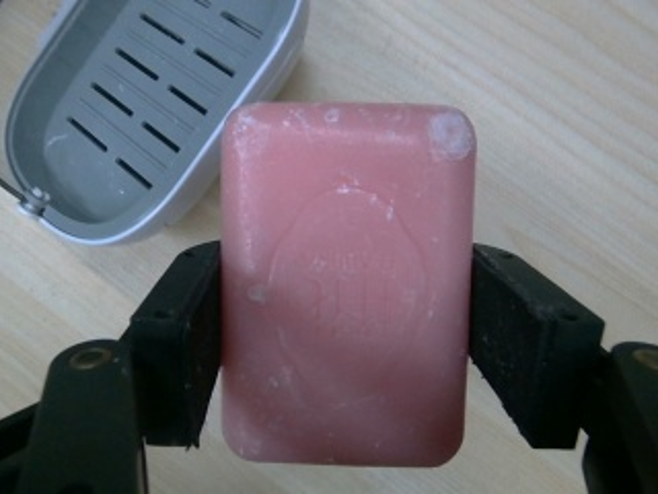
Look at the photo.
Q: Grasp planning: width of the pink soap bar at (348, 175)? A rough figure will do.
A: 5 centimeters wide.
